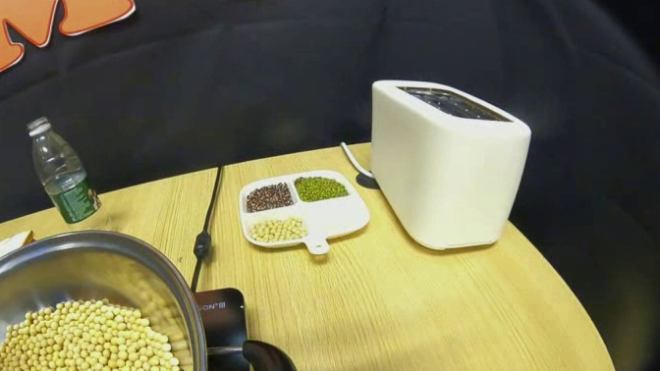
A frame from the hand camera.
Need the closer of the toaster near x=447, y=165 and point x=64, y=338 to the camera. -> point x=64, y=338
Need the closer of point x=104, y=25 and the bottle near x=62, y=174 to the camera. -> bottle near x=62, y=174
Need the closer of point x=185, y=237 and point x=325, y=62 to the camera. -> point x=185, y=237
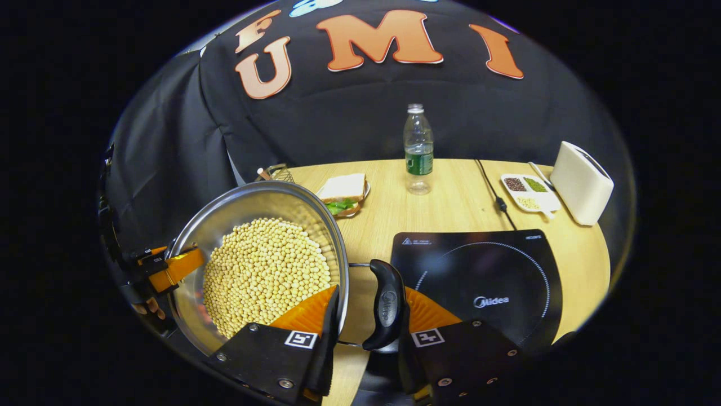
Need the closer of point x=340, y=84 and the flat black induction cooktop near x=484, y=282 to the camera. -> flat black induction cooktop near x=484, y=282
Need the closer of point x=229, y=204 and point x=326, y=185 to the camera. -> point x=229, y=204
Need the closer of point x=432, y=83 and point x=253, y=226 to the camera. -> point x=253, y=226
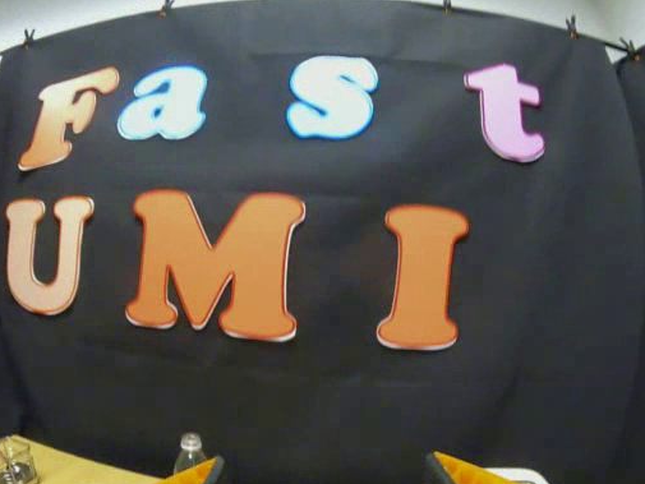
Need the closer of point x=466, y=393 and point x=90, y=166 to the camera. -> point x=466, y=393
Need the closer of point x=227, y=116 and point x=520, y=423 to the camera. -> point x=520, y=423
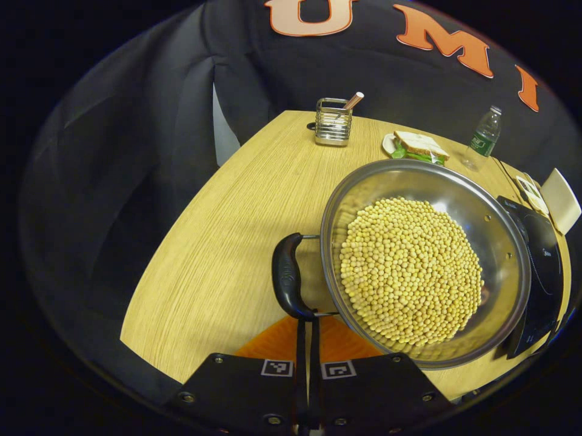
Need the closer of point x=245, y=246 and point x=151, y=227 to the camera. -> point x=245, y=246
